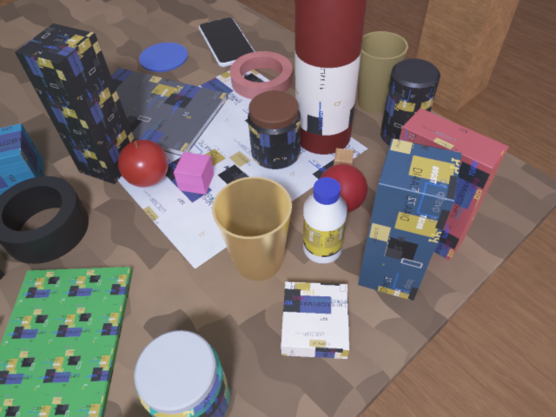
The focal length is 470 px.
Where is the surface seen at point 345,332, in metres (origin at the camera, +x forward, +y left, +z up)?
(0.508, -0.073, -0.135)

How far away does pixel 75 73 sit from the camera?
1.830ft

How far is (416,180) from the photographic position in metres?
0.427

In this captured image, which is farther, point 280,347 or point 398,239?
point 280,347

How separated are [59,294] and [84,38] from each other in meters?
0.312

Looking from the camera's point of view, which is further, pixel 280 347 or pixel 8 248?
pixel 8 248

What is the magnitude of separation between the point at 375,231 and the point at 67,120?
0.424 metres

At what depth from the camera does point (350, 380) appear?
0.503 m

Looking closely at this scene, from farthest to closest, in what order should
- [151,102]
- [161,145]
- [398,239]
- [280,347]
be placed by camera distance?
[151,102] > [161,145] > [280,347] > [398,239]

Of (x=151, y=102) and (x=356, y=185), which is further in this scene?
(x=151, y=102)

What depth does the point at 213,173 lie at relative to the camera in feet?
2.271

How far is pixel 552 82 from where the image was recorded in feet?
7.381

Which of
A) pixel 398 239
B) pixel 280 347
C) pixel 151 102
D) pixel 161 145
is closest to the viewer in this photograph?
pixel 398 239

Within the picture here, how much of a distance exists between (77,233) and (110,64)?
0.409 m

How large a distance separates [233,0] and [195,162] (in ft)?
1.758

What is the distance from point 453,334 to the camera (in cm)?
147.8

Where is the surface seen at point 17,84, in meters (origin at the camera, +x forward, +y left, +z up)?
(0.857, 0.479, 0.228)

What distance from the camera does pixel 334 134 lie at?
0.687m

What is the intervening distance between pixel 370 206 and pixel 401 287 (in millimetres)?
144

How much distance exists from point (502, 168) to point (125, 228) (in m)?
0.549

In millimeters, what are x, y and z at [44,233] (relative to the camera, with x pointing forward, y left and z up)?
(581, 291, -31)

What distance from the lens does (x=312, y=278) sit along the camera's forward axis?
0.583m

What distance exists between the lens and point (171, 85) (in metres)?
0.819
